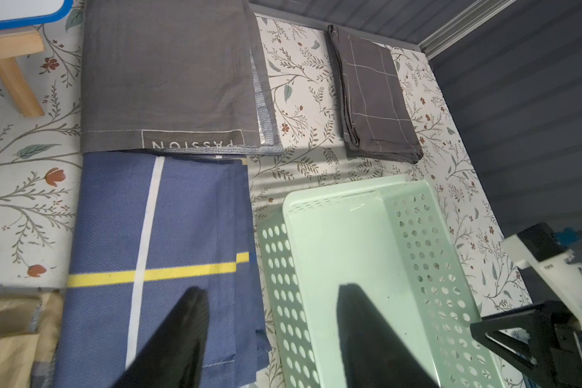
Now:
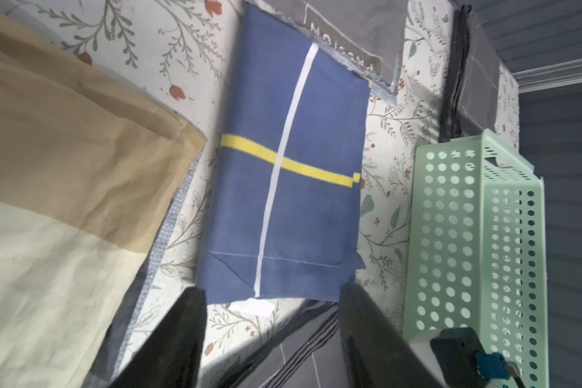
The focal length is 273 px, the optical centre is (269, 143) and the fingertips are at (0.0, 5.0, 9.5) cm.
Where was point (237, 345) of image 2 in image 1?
out of view
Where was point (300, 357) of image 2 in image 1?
out of view
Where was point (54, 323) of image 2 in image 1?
out of view
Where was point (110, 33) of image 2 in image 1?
out of view
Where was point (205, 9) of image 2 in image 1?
[47, 183]
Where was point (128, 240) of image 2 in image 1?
out of view
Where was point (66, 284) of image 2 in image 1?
out of view
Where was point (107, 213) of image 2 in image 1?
out of view
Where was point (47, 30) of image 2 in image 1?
out of view
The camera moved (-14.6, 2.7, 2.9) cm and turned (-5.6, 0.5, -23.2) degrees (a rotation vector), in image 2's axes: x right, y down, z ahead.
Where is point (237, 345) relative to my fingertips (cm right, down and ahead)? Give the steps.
Same point in image 1: out of view, so can't triangulate
Depth ≈ 21.3 cm
Right of the camera ≈ -2.5 cm
Down from the camera ≈ 14.8 cm
Offset = (right, down, depth) − fingertips = (-2.5, 14.8, 21.3) − (0.0, 5.0, 9.5) = (-2.5, 9.8, 11.8) cm
Between the fingers? no
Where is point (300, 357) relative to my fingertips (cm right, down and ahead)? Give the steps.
Same point in image 1: out of view, so can't triangulate
Depth ≈ 24.4 cm
Right of the camera ≈ 2.8 cm
Down from the camera ≈ 18.0 cm
Offset = (right, down, depth) − fingertips = (2.8, 18.0, 24.4) − (0.0, 5.0, 9.5) = (2.8, 13.0, 14.9) cm
Between the fingers? no
